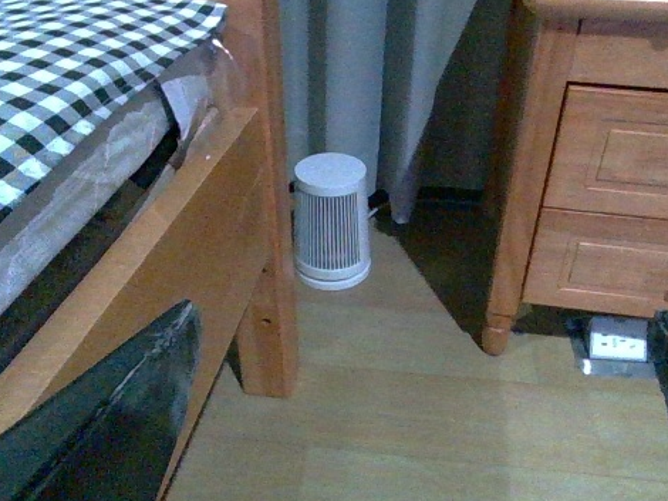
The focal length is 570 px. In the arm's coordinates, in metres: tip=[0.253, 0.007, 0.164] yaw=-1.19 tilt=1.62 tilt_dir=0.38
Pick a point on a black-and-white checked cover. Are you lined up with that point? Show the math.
Black-and-white checked cover: pixel (33, 71)
Where the gripper would land if lowered straight down: below the picture
Error right in the picture ≈ -0.179 m
Error up in the picture ≈ 0.204 m
Picture right, in the arm's axes = (cos(yaw), sin(yaw)) = (cos(-1.19), sin(-1.19)) = (0.372, -0.928)
Picture up, in the arm's axes = (-sin(yaw), cos(yaw)) = (0.928, 0.372)
Move = error right * picture right + error up * picture up = -0.179 * (0.372, -0.928) + 0.204 * (0.928, 0.372) = (0.123, 0.242) m
Target = tip + move = (0.253, 0.007) + (0.123, 0.242) = (0.376, 0.249) m
Distance to move = sqrt(0.123^2 + 0.242^2) = 0.271 m
Lined up (within 0.02 m)? 0.271 >= 0.02, so no
